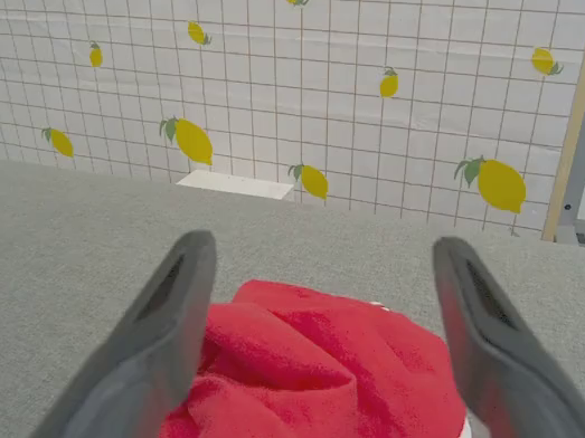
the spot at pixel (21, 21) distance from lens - 1126 millimeters
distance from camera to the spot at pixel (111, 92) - 1129 millimeters
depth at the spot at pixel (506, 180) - 923 millimeters
